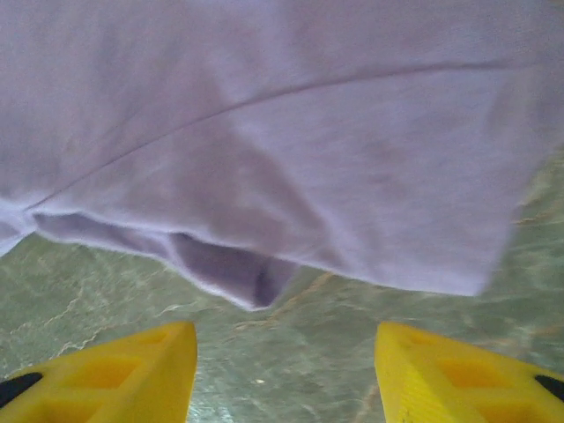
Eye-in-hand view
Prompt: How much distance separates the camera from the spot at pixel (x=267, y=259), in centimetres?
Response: 13.4

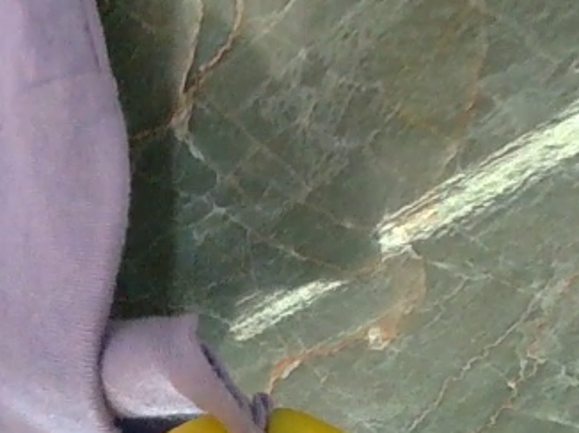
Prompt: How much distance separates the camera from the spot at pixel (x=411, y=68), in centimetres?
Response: 13.0

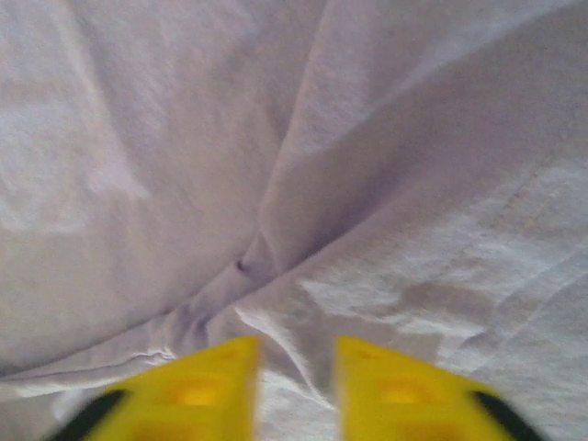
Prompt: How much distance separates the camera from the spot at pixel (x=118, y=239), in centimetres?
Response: 15.7

